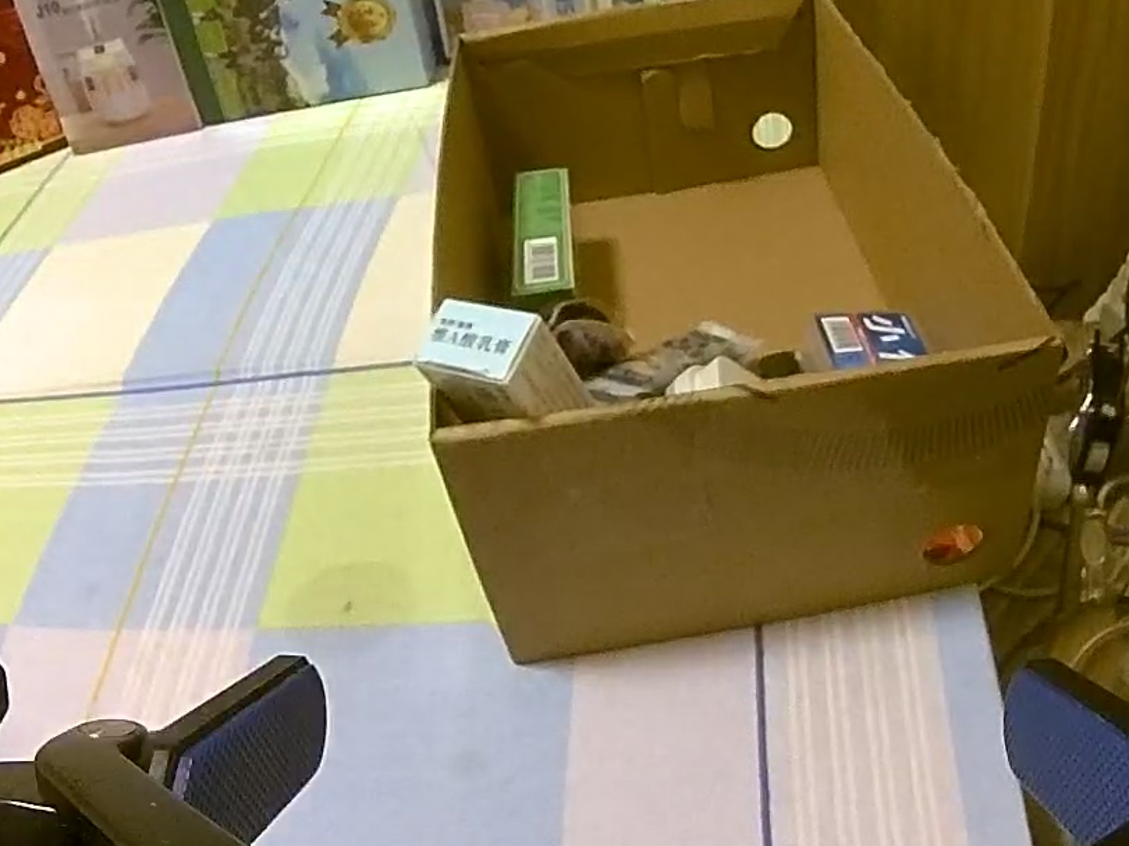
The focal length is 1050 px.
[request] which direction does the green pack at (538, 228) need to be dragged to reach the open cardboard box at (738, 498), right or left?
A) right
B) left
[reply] A)
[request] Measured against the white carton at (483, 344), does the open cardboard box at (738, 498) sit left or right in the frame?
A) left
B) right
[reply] B)
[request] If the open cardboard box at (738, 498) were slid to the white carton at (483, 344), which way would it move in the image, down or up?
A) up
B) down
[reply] A)
